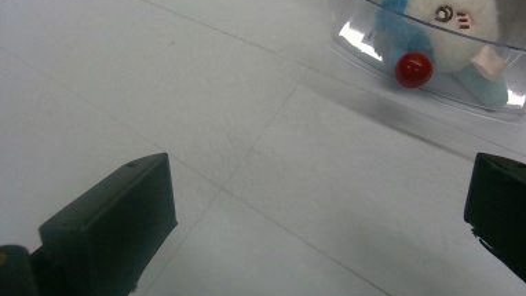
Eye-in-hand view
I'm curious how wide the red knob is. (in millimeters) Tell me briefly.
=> Best guess: 16 mm.
